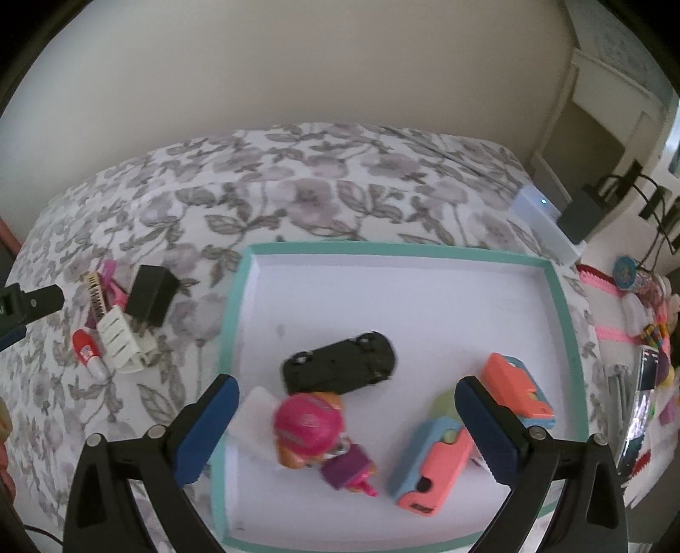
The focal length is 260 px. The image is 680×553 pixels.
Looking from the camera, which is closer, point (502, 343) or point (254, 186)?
point (502, 343)

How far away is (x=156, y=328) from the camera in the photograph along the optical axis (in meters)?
0.200

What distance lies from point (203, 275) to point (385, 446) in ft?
0.711

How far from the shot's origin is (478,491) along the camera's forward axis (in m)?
0.139

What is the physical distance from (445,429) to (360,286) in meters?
0.129

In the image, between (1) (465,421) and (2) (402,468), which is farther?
(2) (402,468)

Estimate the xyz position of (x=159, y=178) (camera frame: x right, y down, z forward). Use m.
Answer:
(-0.297, -0.195, 0.308)

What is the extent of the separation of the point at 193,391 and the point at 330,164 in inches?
11.52

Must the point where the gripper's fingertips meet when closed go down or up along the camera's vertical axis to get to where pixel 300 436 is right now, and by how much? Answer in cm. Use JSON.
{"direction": "down", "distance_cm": 2.8}

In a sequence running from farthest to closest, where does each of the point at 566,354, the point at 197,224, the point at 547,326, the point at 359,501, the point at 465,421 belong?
1. the point at 197,224
2. the point at 547,326
3. the point at 566,354
4. the point at 359,501
5. the point at 465,421

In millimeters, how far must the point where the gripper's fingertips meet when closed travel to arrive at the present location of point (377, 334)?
51

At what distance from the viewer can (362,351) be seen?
0.554 ft

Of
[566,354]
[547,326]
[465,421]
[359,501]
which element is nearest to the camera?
[465,421]

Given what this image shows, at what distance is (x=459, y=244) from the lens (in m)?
0.246

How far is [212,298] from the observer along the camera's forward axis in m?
0.214

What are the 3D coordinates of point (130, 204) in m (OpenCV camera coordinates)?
(-0.329, -0.146, 0.280)

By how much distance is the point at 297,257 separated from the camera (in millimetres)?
214

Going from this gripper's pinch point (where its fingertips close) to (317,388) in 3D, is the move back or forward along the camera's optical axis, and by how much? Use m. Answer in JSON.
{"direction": "forward", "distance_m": 0.025}

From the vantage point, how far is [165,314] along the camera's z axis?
0.204 meters

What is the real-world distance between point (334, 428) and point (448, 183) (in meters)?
0.302

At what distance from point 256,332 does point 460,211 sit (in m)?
0.246

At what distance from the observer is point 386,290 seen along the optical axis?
0.709ft

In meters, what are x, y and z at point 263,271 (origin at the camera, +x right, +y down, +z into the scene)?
(-0.072, -0.025, 0.222)

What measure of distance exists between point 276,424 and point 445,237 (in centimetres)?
22.9

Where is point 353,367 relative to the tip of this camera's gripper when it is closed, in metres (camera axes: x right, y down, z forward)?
(0.004, 0.007, 0.033)

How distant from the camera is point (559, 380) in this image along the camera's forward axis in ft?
0.581

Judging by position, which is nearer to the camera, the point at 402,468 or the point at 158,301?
the point at 402,468
